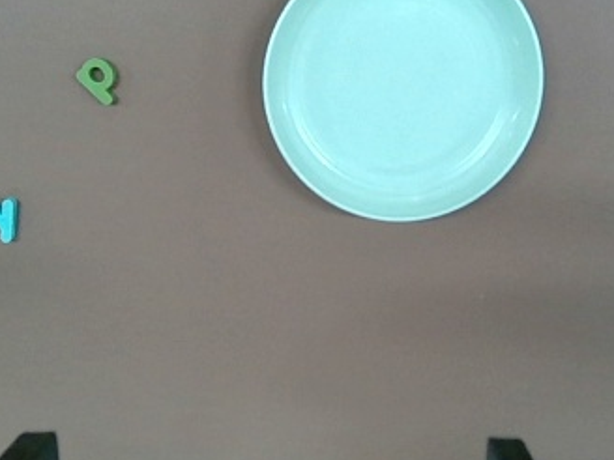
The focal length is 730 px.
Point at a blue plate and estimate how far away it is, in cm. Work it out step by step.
Position in the image: (403, 64)
Opposite edges: (264, 80), (541, 80)
Size in pixels = 541 − 264 = 277 px
Real size ≈ 19.6 cm
Depth = focal length × real size ÷ size in pixels = 730 × 19.6 ÷ 277 = 51.7 cm
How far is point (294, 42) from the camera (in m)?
0.52
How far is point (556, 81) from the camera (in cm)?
53.7
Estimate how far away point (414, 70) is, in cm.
52.9
